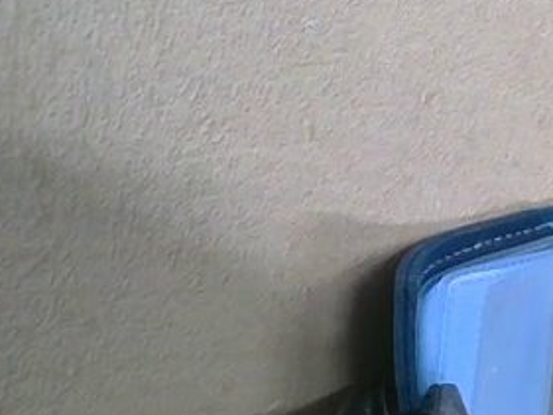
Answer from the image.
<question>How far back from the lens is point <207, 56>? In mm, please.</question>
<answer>113</answer>
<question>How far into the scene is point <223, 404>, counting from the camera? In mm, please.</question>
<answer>130</answer>
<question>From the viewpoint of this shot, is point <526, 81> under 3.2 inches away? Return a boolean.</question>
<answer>False</answer>
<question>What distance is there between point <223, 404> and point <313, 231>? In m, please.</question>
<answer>0.029</answer>
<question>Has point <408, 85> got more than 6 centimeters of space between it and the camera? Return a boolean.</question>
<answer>True</answer>
